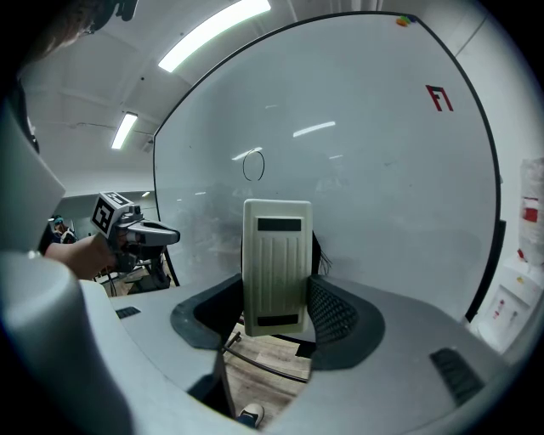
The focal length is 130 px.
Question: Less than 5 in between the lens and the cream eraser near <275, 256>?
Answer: Yes

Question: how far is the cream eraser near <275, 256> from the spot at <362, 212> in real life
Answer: 7 in

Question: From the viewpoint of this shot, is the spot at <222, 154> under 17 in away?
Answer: Yes

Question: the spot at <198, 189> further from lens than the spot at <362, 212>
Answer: Yes

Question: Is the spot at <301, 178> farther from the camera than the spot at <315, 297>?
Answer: Yes

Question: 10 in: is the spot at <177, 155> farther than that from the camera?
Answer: Yes

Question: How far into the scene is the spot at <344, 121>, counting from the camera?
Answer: 7 in

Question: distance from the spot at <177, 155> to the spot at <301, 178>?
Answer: 19 in

